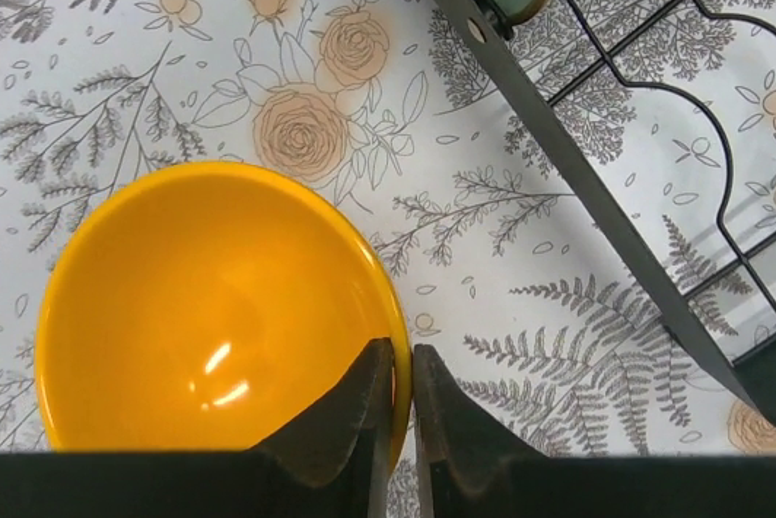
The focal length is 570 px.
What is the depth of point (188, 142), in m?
0.235
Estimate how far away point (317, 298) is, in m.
0.170
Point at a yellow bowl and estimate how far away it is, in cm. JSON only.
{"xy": [202, 314], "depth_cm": 17.6}
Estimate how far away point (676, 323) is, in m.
0.215
